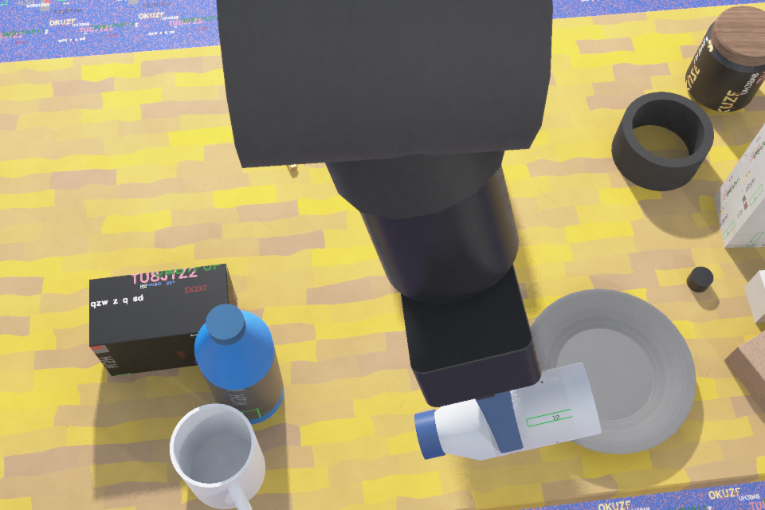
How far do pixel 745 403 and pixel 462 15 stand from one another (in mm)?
677

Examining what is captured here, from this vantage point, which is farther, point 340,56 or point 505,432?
point 505,432

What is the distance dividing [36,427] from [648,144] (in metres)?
0.697

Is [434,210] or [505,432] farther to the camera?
[505,432]

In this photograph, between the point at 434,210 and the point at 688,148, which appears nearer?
the point at 434,210

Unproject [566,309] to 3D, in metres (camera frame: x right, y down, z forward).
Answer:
(0.181, 0.054, 0.886)

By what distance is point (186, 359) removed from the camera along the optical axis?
0.850 m

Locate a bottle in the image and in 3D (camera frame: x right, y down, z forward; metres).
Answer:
[535,417], at (0.094, 0.100, 0.549)

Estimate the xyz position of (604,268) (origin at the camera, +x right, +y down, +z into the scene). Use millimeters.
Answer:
(229, 14, 924)

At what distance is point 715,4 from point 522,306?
5.960 feet

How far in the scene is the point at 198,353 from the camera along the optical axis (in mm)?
738

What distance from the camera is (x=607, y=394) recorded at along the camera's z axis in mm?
859

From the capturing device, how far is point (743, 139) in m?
1.000

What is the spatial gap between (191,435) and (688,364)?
0.469 m

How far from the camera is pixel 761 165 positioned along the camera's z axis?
2.788 feet

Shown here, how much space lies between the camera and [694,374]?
0.853 metres

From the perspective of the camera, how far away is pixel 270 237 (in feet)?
3.059

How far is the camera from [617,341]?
2.900 feet
